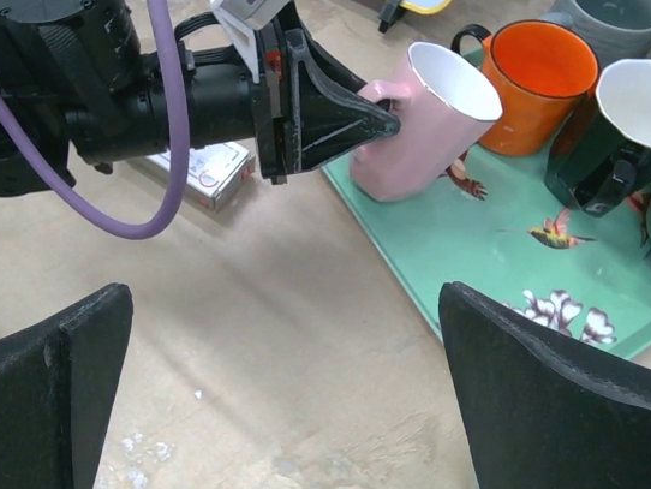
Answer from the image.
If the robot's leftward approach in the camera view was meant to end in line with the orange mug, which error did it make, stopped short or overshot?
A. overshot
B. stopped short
A
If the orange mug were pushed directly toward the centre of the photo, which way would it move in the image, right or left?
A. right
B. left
B
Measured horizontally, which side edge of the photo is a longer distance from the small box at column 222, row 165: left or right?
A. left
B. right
B
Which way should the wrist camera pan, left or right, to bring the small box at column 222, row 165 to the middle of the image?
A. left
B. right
A
